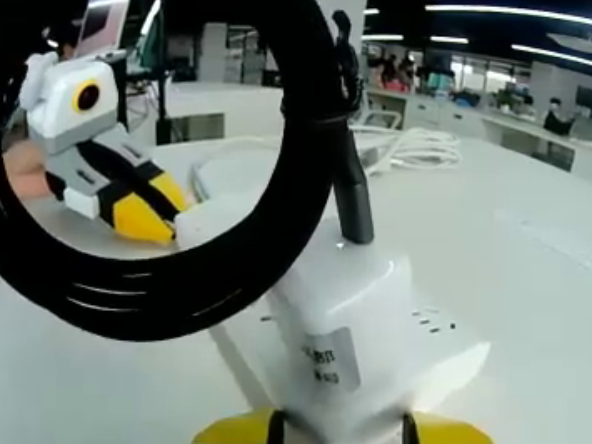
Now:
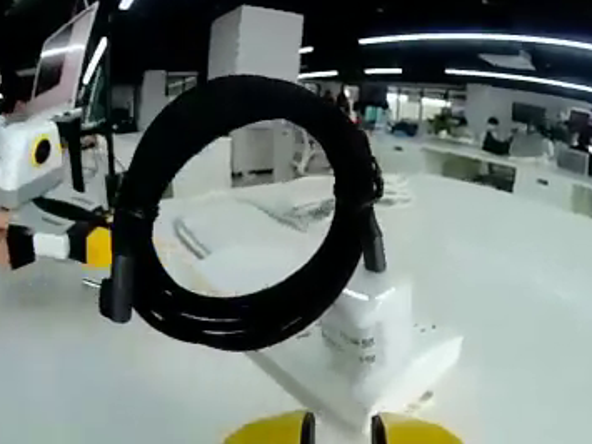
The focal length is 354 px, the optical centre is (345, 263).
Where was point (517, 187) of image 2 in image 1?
[575, 170]
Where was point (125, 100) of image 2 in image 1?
[184, 51]
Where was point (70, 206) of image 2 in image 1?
moved
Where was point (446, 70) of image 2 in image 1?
[512, 46]
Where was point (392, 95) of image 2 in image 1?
[457, 65]
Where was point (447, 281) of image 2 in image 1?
[482, 248]
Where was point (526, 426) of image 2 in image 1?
[538, 428]
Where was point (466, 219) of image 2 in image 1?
[514, 190]
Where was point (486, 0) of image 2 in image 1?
out of view
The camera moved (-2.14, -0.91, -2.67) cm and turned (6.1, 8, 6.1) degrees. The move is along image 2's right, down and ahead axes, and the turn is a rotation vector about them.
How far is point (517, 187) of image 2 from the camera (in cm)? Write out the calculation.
In image 1: (575, 170)
Lens distortion: too large to triangulate
Estimated depth ≈ 203.6 cm
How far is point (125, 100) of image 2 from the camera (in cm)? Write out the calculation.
In image 1: (184, 51)
Lens distortion: too large to triangulate
Estimated depth ≈ 408.1 cm
